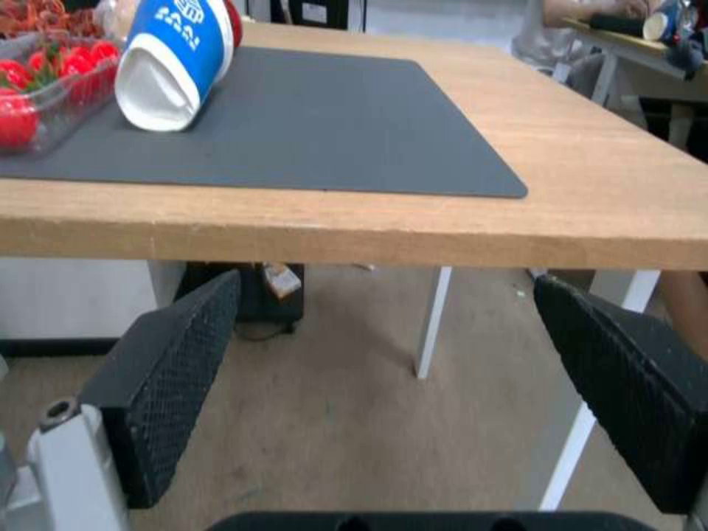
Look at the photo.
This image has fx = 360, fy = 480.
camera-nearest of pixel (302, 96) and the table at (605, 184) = The table at (605, 184)
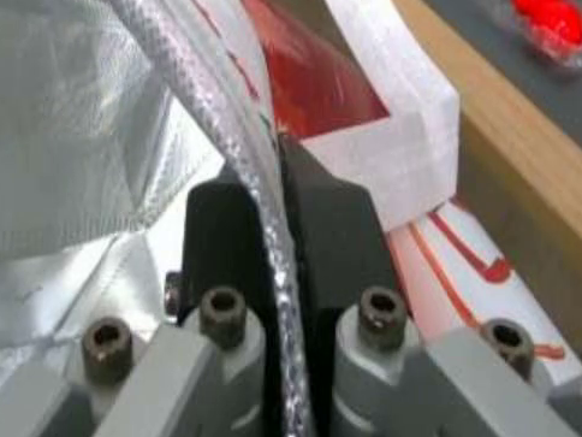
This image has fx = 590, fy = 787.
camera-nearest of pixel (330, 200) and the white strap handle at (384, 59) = Pixel (330, 200)
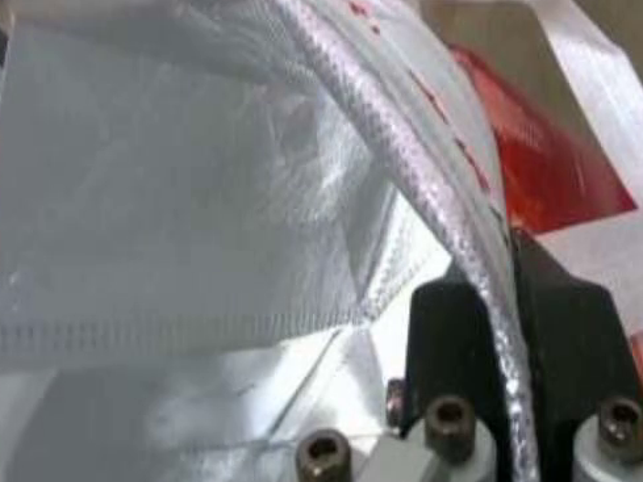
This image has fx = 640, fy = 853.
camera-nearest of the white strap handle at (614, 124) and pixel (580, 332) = Pixel (580, 332)
